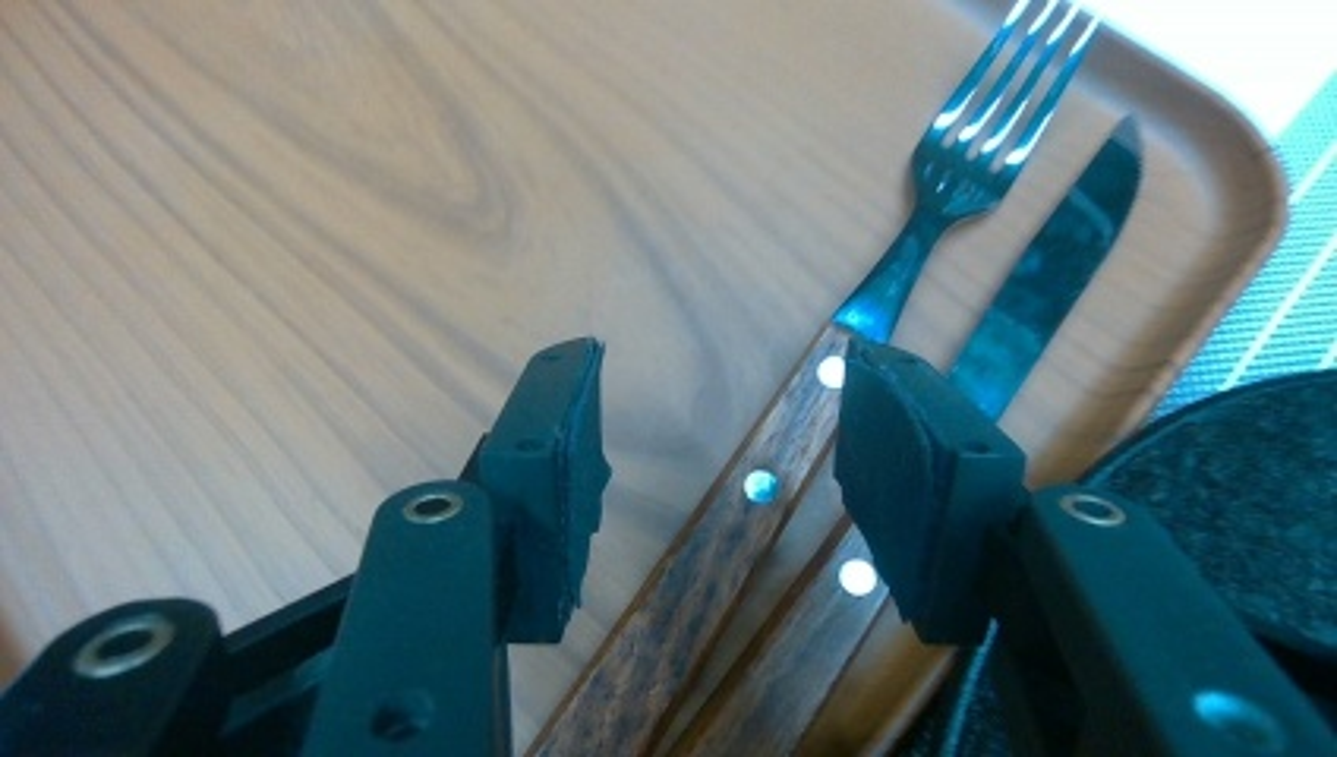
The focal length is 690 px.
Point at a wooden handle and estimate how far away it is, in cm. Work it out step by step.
Pixel: (607, 720)
Endpoints: (679, 537), (743, 583)
Size in pixels = sqrt((743 - 679)^2 + (583 - 537)^2) = 79 px
Real size: about 1.3 cm
Depth = focal length * real size / size in pixels = 690 * 1.3 / 79 = 11.4 cm
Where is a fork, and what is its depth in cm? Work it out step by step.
Pixel: (966, 162)
Endpoints: (922, 141), (1001, 193)
Size in pixels = sqrt((1001 - 922)^2 + (193 - 141)^2) = 95 px
Real size: about 2.2 cm
Depth = focal length * real size / size in pixels = 690 * 2.2 / 95 = 16.0 cm
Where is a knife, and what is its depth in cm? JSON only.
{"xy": [774, 692], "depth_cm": 10.6}
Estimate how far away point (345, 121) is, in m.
0.162
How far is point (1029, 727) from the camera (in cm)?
6.4
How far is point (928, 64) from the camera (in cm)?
17.8
